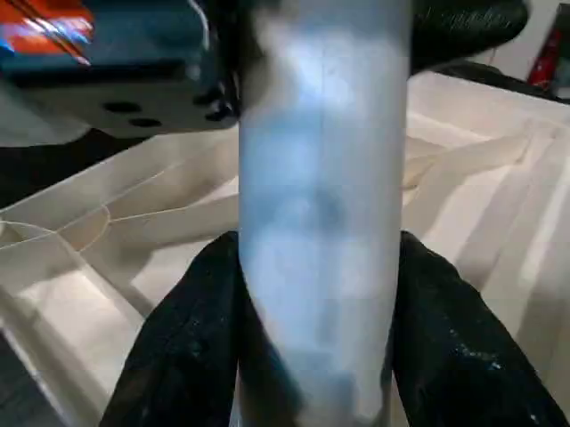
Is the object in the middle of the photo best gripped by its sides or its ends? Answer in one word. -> Sides
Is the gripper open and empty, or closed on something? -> The gripper is closed on a white cylindrical object.
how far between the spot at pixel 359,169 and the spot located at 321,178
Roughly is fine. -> about 8 mm
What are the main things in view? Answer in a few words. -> White cylinder, black gripper fingers, pale compartment tray
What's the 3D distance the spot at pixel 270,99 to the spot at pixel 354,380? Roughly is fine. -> about 65 mm
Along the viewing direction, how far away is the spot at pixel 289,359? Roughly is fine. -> about 79 mm
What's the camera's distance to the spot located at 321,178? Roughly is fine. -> about 75 mm
